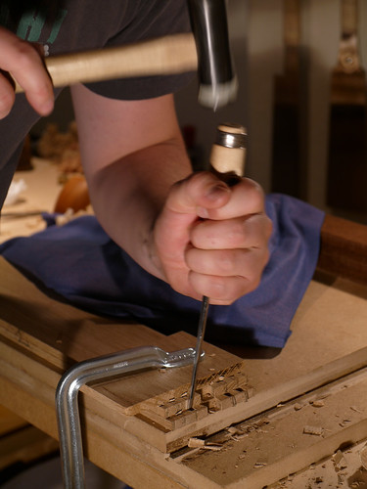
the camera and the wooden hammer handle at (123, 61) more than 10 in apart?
yes
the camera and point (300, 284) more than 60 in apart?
no
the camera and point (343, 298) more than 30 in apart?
yes
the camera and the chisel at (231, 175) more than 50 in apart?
no
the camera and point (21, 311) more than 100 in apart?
no
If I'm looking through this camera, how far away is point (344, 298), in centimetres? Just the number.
116.0
